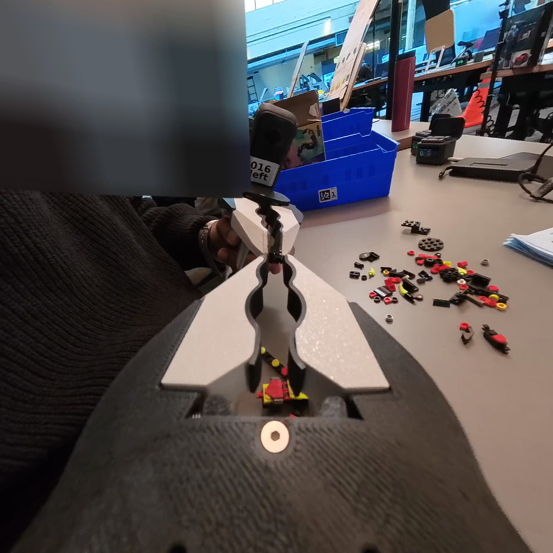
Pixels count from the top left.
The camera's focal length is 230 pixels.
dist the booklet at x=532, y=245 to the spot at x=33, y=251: 50.6 centimetres
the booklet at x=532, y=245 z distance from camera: 28.5 centimetres
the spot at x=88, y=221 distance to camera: 22.5 centimetres
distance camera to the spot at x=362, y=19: 100.8 centimetres
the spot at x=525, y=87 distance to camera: 151.4 centimetres
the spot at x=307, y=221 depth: 51.0 centimetres
